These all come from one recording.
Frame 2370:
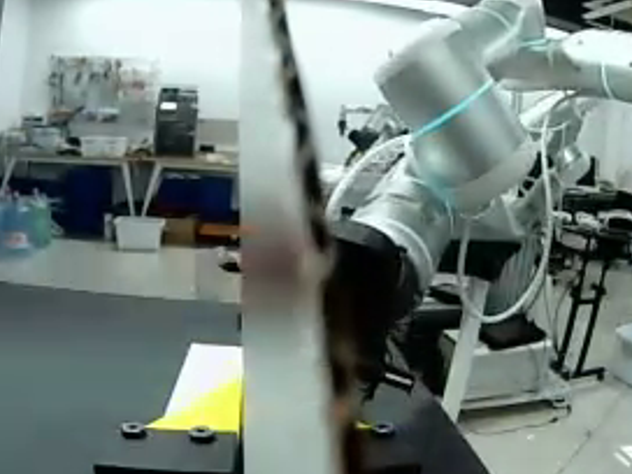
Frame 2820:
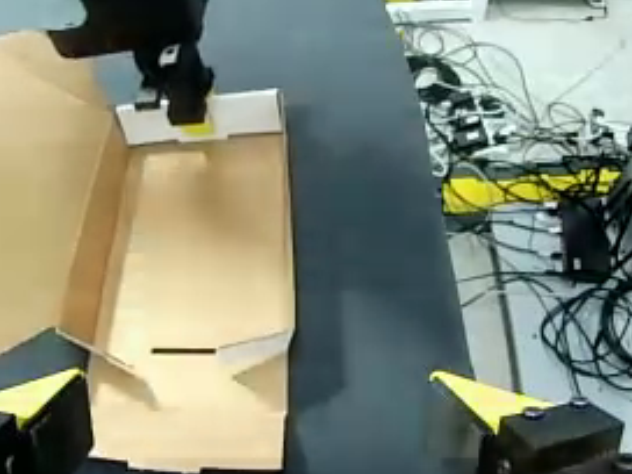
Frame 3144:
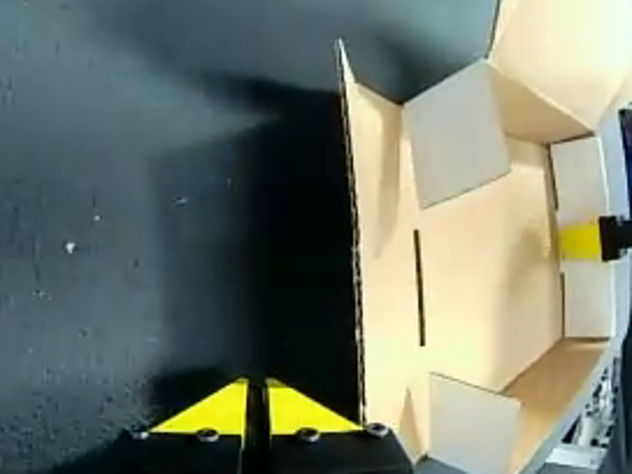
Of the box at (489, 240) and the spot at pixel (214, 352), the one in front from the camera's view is the spot at pixel (214, 352).
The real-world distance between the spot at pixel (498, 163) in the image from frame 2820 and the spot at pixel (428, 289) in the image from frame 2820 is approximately 1.1 metres.
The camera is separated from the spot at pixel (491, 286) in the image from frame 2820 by 1.1 metres.
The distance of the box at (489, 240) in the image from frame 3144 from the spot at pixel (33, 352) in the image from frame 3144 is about 0.2 metres.
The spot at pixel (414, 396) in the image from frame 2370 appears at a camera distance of 0.5 metres.
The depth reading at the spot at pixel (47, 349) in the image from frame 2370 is 0.5 metres.
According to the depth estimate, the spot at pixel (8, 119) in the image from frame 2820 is 0.3 metres from the camera.
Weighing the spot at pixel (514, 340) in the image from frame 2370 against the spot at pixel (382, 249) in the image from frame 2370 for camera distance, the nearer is the spot at pixel (382, 249) in the image from frame 2370.
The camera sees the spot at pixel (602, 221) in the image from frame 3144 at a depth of 0.3 metres.
